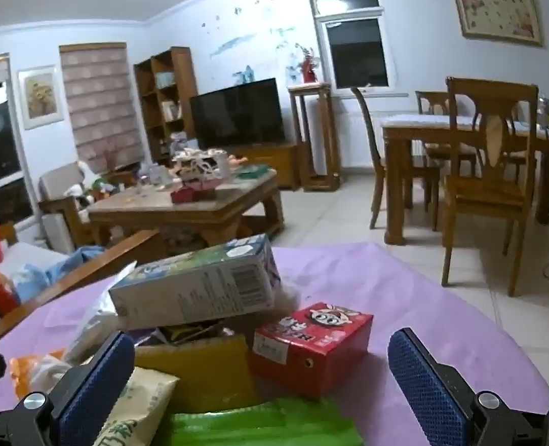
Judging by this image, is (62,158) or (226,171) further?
(62,158)

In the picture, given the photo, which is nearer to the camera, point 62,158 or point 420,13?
point 420,13

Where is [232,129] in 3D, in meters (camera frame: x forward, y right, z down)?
(3.779, -0.506, -1.168)

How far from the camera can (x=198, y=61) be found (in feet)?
13.148

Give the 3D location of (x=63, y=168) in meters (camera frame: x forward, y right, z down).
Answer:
(3.194, -2.566, -0.734)

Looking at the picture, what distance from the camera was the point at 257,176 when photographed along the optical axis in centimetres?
230.8

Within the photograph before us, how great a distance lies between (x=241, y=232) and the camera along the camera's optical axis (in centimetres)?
218.8

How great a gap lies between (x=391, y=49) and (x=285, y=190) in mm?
2083

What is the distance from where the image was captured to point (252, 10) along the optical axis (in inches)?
133.79

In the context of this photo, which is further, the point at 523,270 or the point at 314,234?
the point at 314,234

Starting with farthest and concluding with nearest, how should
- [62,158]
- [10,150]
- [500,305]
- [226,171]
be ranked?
1. [62,158]
2. [10,150]
3. [226,171]
4. [500,305]

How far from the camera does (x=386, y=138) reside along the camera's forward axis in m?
1.790

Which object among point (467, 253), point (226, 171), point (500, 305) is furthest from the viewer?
point (226, 171)

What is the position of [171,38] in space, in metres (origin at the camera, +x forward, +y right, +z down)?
(4.035, -1.510, -2.857)

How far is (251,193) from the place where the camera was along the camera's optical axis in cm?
218.9

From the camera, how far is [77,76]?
130.99 inches

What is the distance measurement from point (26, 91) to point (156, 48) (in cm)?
219.3

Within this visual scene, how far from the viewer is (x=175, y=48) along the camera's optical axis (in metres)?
3.796

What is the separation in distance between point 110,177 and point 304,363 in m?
3.881

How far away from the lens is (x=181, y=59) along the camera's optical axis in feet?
12.771

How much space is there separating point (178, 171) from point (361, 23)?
2690mm

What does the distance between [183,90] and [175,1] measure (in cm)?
148.8

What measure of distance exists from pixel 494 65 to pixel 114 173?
4.702 metres
